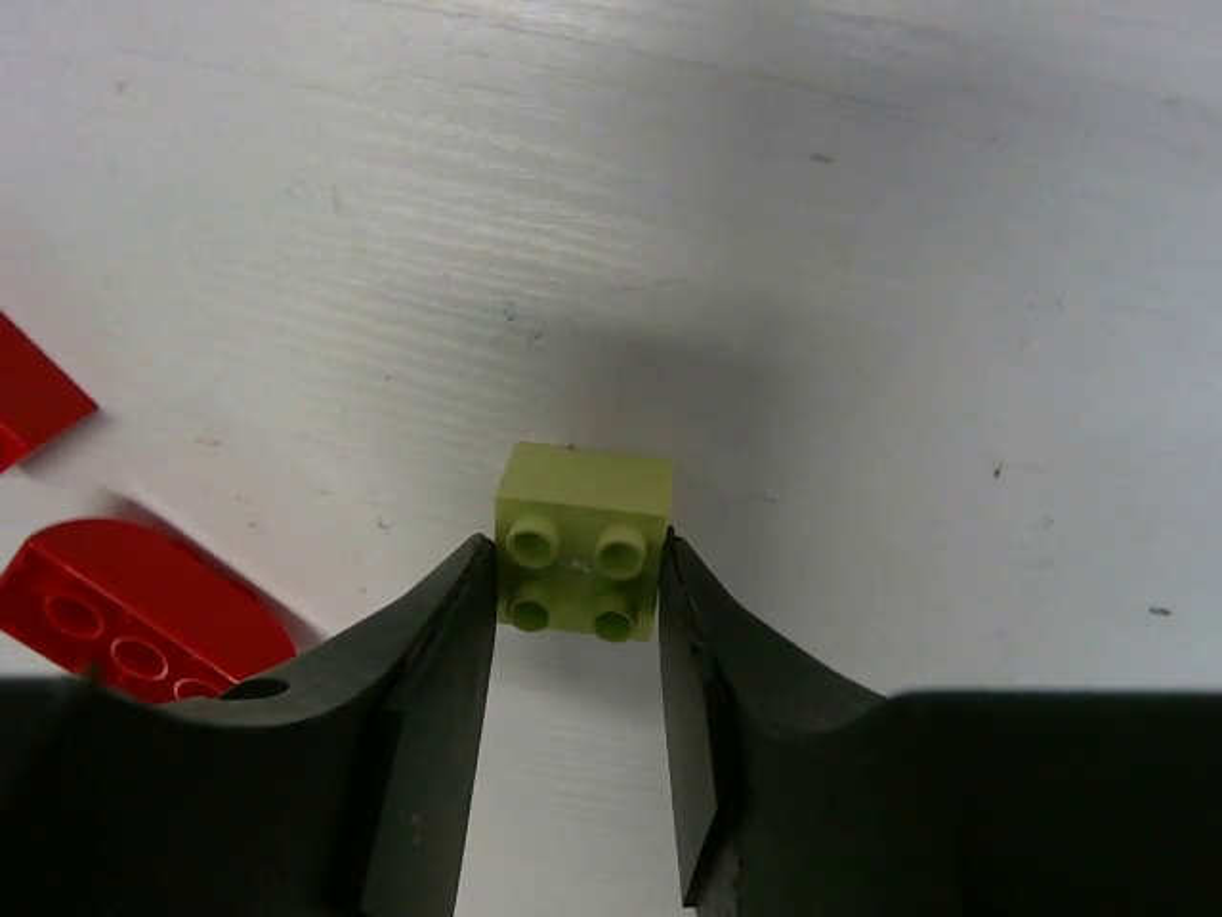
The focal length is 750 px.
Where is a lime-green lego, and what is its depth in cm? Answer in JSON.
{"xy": [583, 516], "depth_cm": 13.2}
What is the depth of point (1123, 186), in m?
0.114
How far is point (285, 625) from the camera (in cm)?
18.4
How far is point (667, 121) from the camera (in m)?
0.117
